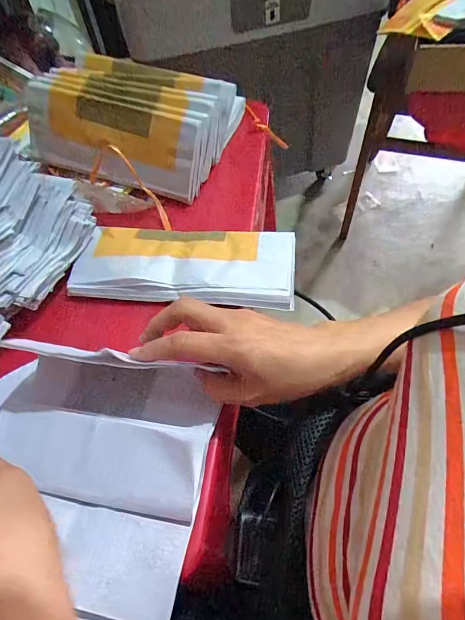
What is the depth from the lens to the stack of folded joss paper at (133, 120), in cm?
48.7
